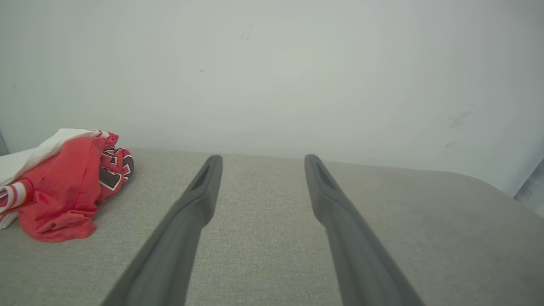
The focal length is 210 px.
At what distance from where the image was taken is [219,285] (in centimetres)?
21.1

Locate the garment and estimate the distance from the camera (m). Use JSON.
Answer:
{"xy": [63, 187], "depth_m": 0.230}

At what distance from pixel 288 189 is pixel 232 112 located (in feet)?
1.02

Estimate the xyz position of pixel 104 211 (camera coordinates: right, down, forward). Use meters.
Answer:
(-0.226, 0.088, 0.275)

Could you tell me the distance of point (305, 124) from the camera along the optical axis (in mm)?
625

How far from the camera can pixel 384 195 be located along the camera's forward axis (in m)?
0.39

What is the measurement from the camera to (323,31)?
0.52 m

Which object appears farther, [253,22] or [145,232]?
[253,22]

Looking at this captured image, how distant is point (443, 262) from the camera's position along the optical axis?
26.9cm

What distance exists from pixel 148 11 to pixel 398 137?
0.78m

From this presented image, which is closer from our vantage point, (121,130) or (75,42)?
(75,42)

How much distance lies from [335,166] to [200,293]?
373 mm

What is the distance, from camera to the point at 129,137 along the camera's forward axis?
59.7cm

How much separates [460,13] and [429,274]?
2.182 ft

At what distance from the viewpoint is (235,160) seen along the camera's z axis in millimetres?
453

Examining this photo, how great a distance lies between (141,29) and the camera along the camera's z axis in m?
0.49

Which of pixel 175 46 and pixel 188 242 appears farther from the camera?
pixel 175 46

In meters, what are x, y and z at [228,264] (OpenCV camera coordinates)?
(-0.048, 0.133, 0.233)
